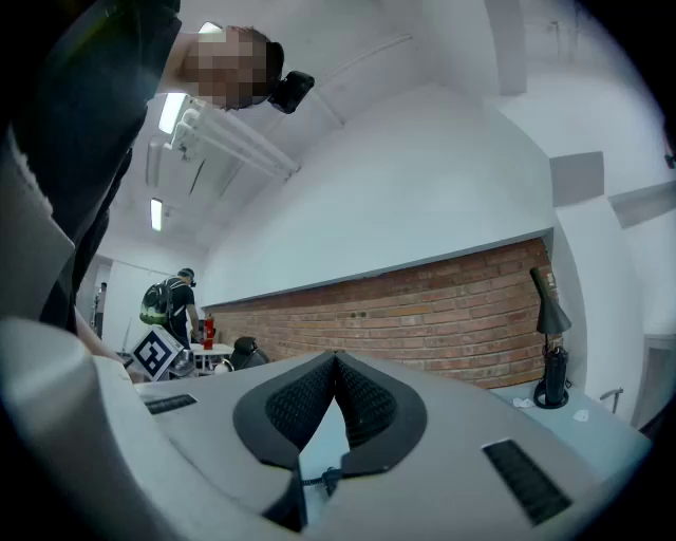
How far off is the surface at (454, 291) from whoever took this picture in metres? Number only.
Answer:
0.69
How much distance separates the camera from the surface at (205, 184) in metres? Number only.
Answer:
1.92
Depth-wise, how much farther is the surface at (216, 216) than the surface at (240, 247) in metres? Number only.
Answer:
0.52
